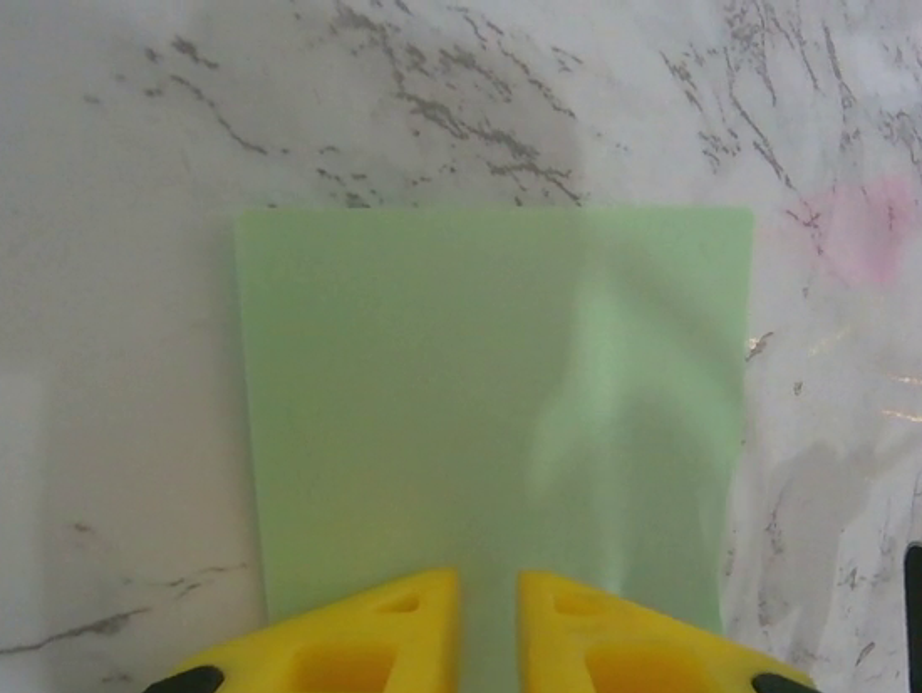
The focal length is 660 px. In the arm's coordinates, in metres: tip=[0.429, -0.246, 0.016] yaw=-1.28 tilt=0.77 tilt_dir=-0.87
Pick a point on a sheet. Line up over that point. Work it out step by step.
Sheet: at (485, 420)
Going straight down, the gripper lands at: (479, 598)
Gap right in the image ≈ 0.001 m
Gap up in the image ≈ 0.028 m
Image right, in the arm's axes = (cos(yaw), sin(yaw)) = (cos(-1.28), sin(-1.28)) = (0.287, -0.958)
Image up, in the arm's axes = (-sin(yaw), cos(yaw)) = (0.958, 0.287)
Move = gap right × image right + gap up × image up = 0.001 × (0.287, -0.958) + 0.028 × (0.958, 0.287) = (0.027, 0.007) m
Target = tip + move = (0.429, -0.246) + (0.027, 0.007) = (0.456, -0.239) m
Distance to move = √(0.027² + 0.007²) = 0.028 m
Lined up to begin with (within 0.02 m)? 0.028 ≥ 0.02, so no
